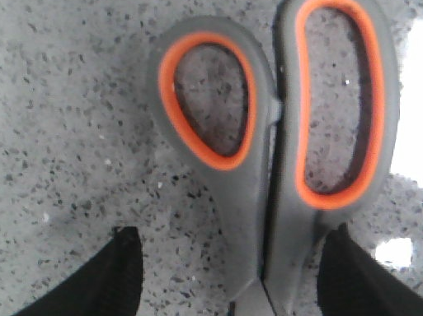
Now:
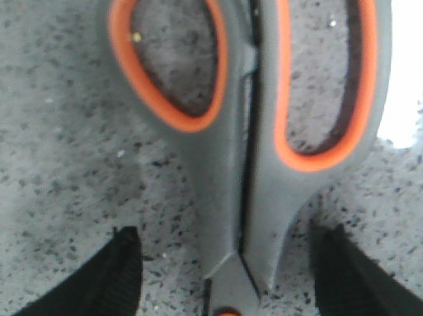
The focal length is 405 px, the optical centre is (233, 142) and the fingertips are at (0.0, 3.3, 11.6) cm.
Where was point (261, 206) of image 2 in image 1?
[282, 238]
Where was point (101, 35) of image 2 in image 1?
[149, 85]
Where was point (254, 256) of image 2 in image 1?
[274, 283]
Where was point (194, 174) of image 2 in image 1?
[223, 206]
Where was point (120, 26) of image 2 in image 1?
[167, 78]
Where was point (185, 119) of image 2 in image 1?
[217, 158]
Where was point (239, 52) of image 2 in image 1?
[266, 103]
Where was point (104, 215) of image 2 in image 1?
[143, 238]
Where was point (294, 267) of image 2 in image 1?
[310, 295]
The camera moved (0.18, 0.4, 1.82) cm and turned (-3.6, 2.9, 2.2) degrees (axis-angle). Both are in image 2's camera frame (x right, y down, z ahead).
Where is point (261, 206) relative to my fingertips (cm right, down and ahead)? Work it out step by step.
Same point in image 1: (282, 238)
Lens distortion: small
Corrected for the turn = (282, 238) rotated by (3.6, -2.9, -2.2) degrees = (264, 210)
Disparity in y = 210 - 206 = 4 px, too small to triangulate
Estimated depth ≈ 11.6 cm
Right of the camera = (x - centre x) × depth / focal length = (261 - 233) × 11.6 / 405 = 0.8 cm
Down from the camera = (y - centre y) × depth / focal length = (206 - 142) × 11.6 / 405 = 1.8 cm
From the fingertips = (right, down, depth) - fingertips = (0.8, 1.8, 11.6) - (0.0, 3.3, 11.6) = (0.8, -1.5, 0.0) cm
Would the fingertips close on that exact spot? maybe
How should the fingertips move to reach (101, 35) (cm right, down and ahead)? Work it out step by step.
Same point in image 1: (149, 85)
Lens distortion: small
Corrected for the turn = (149, 85) rotated by (3.6, -2.9, -2.2) degrees = (124, 62)
Disparity in y = 62 - 35 = 27 px
Pixels from centre = 62 - 142 = -80 px
Depth = (focal length × move down - pixels from centre × move ahead) / disparity = (405 × 0.4 - (-80) × 1.82) / 27 = (162 - (-145.6)) / 27 = 307.6 / 27 = 11.4 cm
Right of the camera = (x - centre x) × depth / focal length = (101 - 233) × 11.4 / 405 = -3.7 cm
Down from the camera = (y - centre y) × depth / focal length = (35 - 142) × 11.4 / 405 = -3.0 cm
From the fingertips = (right, down, depth) - fingertips = (-3.7, -3.0, 11.4) - (0.0, 3.3, 11.6) = (-3.7, -6.3, -0.2) cm
Would the fingertips close on that exact spot? no
